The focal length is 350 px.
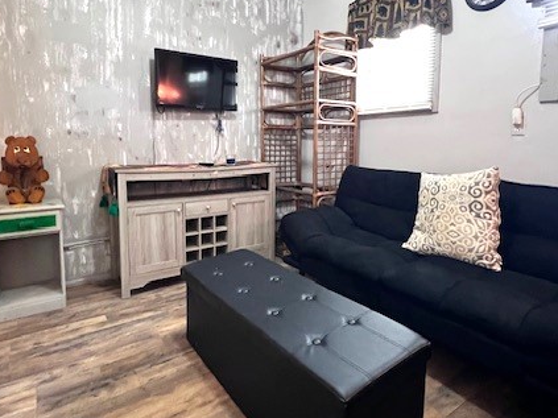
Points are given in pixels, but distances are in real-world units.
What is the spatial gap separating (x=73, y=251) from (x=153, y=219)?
663 millimetres

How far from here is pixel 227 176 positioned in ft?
8.94

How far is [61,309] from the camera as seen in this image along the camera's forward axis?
2.25m

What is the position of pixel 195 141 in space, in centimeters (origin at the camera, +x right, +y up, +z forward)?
(-70, 59, 290)

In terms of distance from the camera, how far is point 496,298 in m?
1.41

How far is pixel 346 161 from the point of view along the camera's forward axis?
9.97 feet

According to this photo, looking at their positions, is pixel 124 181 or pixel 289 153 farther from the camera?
pixel 289 153

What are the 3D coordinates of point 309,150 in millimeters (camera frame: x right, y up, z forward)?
(305, 595, 3378)

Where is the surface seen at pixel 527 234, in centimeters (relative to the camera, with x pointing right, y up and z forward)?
(130, -12, 179)

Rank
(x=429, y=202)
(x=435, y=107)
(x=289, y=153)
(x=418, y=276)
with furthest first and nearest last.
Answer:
1. (x=289, y=153)
2. (x=435, y=107)
3. (x=429, y=202)
4. (x=418, y=276)

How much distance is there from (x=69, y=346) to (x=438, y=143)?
254 cm

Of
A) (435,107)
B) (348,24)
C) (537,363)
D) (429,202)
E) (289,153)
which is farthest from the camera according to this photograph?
(289,153)

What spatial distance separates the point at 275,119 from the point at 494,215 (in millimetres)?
2143

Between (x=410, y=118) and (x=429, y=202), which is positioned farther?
(x=410, y=118)

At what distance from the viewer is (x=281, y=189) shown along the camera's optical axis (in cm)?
336

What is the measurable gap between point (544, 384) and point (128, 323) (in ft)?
6.53

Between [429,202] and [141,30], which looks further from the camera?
[141,30]

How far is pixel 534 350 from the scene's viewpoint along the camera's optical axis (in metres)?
1.26

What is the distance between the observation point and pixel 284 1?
3141 millimetres

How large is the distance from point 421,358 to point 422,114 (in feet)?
6.12

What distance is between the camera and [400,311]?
173cm

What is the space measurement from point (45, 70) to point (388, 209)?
98.6 inches

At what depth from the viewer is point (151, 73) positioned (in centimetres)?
261
